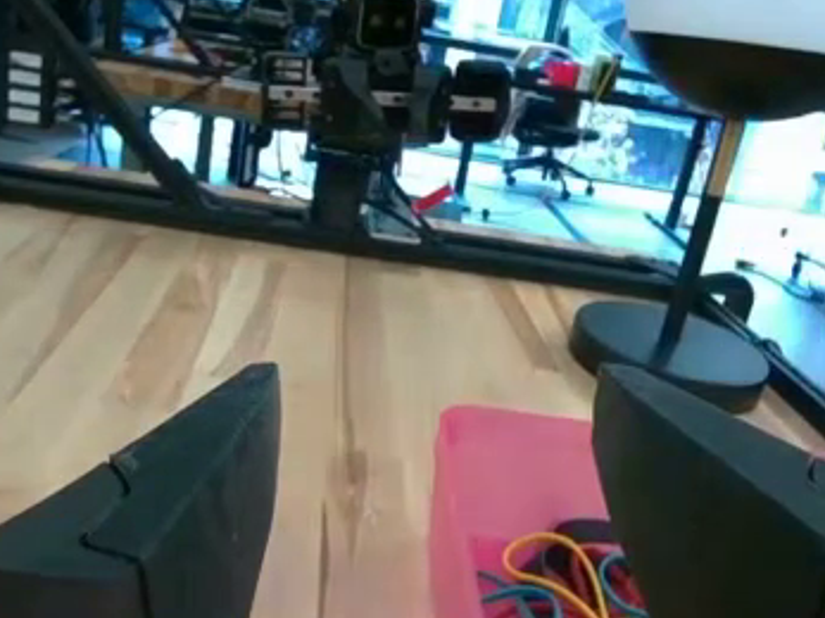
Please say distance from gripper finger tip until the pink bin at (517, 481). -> around 293 mm
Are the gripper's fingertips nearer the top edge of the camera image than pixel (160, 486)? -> yes
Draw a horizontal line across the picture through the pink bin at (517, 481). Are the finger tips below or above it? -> above
